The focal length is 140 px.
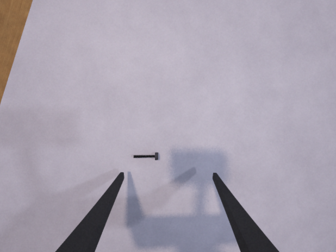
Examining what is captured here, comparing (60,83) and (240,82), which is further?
(240,82)

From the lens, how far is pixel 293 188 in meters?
0.215

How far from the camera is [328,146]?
214mm

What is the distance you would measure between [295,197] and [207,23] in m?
0.283

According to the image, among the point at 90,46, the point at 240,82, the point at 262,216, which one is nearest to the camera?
the point at 90,46

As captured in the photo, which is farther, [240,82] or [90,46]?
[240,82]

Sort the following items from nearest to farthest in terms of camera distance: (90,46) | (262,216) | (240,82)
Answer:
(90,46) → (240,82) → (262,216)

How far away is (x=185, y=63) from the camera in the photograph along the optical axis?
0.181m

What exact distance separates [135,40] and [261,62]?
0.552 feet

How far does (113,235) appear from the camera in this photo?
195mm

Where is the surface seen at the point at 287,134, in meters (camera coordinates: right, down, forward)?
(0.173, 0.012, 0.205)

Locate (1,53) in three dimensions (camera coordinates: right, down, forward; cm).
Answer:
(-82.3, -36.0, 71.2)

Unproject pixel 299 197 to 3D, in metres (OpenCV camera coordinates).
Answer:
(0.201, 0.109, 0.218)

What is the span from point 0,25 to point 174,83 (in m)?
1.066

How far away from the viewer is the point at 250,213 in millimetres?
212

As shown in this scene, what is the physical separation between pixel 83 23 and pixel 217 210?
29.7cm

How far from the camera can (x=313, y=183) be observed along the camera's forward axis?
0.218m

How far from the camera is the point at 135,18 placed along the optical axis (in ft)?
0.558

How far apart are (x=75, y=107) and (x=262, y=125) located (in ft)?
0.814

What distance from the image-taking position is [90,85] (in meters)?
0.173

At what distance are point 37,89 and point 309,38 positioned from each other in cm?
35.7

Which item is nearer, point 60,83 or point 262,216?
point 60,83

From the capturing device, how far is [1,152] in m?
0.171
